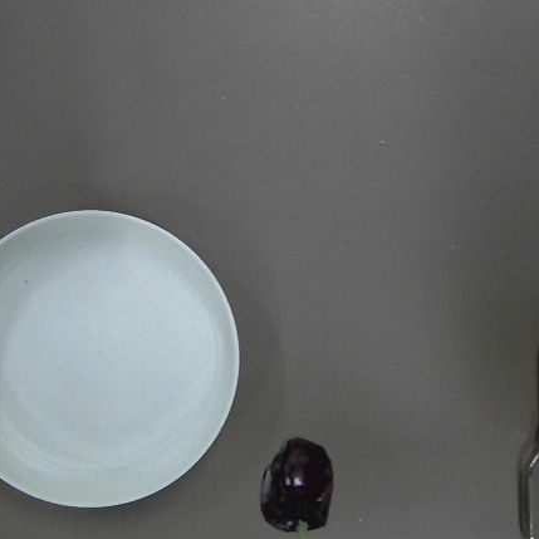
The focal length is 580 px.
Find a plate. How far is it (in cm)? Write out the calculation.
Position in the image: (89, 343)
Edges: (89, 211), (89, 506)
Size in pixels = 506 - 211 = 295 px
Physical size ≈ 20.0 cm
Distance from the camera = focal length · physical size / size in pixels = 580 · 20.0 / 295 = 39.3 cm
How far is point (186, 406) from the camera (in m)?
0.41
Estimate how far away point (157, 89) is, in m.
0.42
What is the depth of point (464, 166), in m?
0.42
